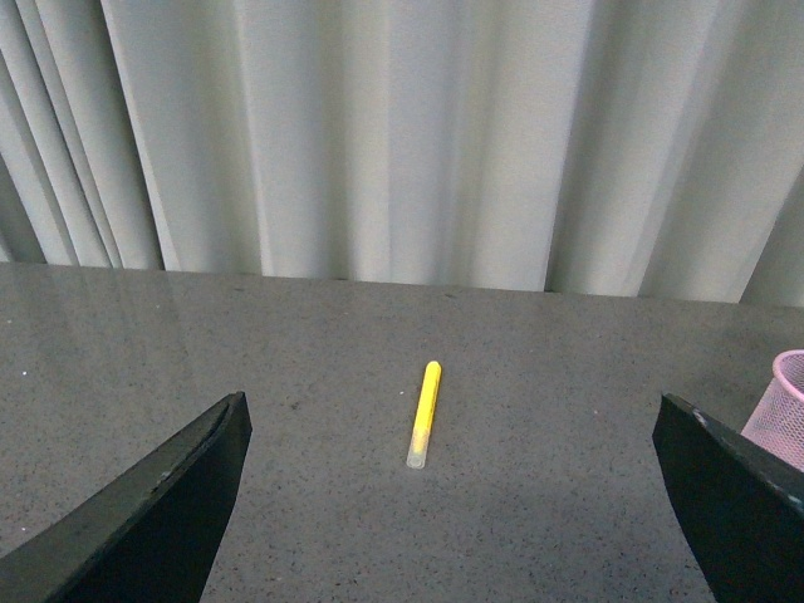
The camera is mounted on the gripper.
### Fingertips to the yellow marker @ (417, 452): how far?
[A] 124.2 cm
[B] 34.1 cm
[C] 65.1 cm
[D] 17.9 cm
B

